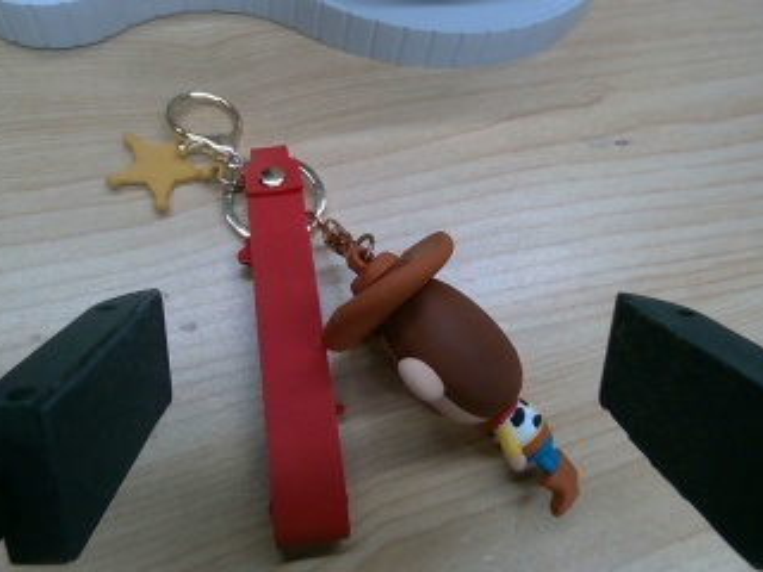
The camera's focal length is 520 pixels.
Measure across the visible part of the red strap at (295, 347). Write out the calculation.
True size ≈ 10.6 cm
Edge pixels: (279, 149), (312, 543)
Apparent size = √((312 − 279)² + (543 − 149)²) = 395 px
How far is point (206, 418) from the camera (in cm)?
12.7
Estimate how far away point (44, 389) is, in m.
0.063
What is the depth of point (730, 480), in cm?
6.9
